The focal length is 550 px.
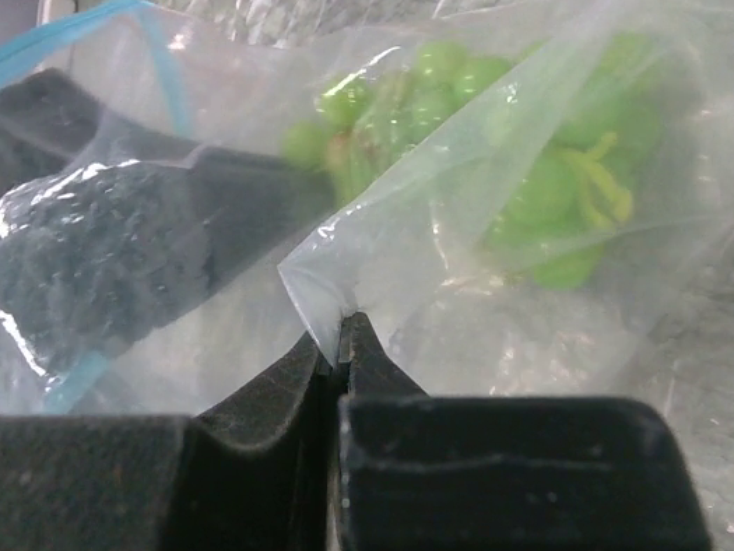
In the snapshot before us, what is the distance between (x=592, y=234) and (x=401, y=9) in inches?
5.08

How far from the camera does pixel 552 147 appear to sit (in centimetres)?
17.0

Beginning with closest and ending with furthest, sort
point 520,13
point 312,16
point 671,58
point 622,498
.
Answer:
point 622,498 < point 671,58 < point 520,13 < point 312,16

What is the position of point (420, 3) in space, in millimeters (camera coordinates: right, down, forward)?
(22, -112, 221)

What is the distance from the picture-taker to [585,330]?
0.173m

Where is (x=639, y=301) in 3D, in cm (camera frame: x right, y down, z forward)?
(8.0, 0.8, 16.0)

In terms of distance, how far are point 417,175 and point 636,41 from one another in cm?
7.9

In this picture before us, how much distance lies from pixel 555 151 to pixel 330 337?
0.095 metres

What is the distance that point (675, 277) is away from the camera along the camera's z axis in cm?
15.2

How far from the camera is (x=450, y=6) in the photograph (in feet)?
0.687

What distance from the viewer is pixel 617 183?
0.527 feet

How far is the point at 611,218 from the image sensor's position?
6.43 inches

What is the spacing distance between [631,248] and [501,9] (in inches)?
3.84

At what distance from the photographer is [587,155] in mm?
164

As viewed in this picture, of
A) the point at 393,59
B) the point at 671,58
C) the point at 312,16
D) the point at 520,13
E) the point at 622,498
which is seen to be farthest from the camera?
the point at 312,16

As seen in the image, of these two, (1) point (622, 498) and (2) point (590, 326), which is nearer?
(1) point (622, 498)

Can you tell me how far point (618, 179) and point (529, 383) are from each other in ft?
0.238

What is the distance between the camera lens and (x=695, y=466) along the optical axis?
0.148 meters

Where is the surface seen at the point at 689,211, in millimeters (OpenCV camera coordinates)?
(90, -18, 151)

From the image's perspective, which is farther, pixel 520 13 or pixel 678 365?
pixel 520 13

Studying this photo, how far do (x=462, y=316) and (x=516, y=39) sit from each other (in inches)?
3.95

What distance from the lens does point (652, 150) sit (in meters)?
0.156

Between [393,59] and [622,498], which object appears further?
[393,59]
